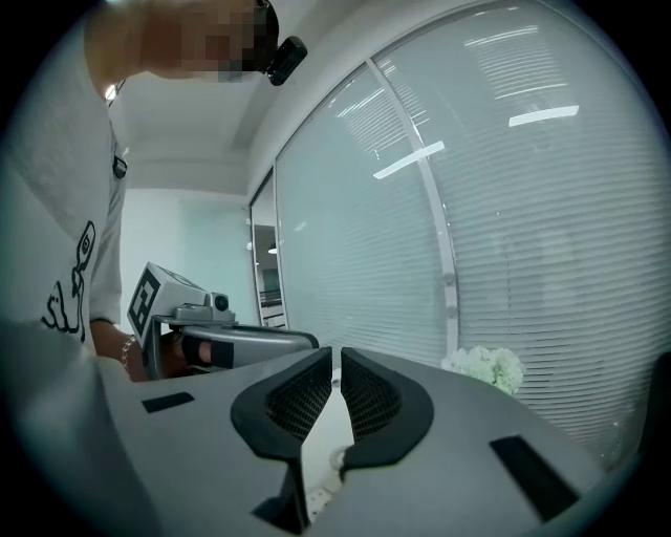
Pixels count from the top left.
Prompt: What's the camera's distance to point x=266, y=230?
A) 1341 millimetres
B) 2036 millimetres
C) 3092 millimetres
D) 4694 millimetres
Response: B

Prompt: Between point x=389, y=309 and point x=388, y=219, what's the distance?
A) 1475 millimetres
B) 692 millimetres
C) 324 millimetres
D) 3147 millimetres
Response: C

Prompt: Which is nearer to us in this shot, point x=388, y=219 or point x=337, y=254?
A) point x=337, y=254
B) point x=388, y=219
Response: B

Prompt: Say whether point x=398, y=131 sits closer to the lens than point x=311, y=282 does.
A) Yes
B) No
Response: A

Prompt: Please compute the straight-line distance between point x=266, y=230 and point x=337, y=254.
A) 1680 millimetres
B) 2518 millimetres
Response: A

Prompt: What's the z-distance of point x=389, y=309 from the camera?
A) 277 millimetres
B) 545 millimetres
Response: B

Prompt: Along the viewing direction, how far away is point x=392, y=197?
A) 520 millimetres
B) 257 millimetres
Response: A

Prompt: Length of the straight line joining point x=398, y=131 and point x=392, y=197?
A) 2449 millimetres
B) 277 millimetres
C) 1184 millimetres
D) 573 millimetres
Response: B

